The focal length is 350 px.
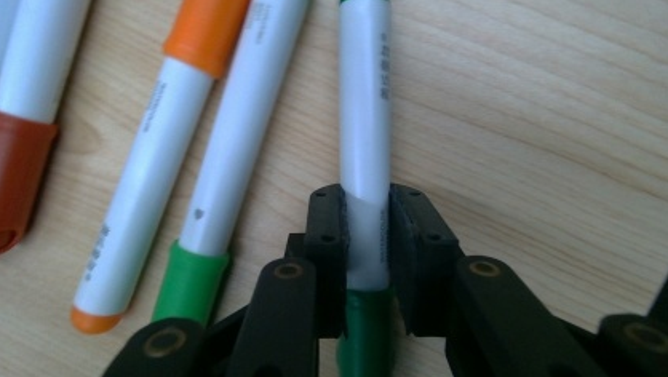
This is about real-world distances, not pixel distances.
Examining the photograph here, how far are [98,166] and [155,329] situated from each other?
0.09 m

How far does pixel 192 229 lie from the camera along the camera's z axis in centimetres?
10.0

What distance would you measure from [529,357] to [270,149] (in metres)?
0.09

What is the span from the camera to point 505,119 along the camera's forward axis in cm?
10.7

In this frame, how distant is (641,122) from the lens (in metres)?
0.10

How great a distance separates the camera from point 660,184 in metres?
0.10

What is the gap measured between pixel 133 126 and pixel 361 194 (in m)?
0.08

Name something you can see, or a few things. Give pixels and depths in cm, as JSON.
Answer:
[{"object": "dark-green-capped marker", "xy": [365, 117], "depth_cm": 9.6}, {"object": "green-capped marker", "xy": [229, 157], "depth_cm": 9.9}]

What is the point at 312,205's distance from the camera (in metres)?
0.08

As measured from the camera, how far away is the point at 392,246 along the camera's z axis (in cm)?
8.4

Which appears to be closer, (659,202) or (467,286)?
(467,286)

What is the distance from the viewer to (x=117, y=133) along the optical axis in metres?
0.12

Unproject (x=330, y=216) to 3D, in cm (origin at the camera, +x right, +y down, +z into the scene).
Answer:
(-0.1, 0.6, 7.6)

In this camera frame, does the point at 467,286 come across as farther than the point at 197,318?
No

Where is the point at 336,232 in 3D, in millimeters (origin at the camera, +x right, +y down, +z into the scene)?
(0, 9, 70)

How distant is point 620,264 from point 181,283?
133 mm

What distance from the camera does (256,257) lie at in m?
0.11

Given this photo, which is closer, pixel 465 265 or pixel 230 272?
pixel 465 265
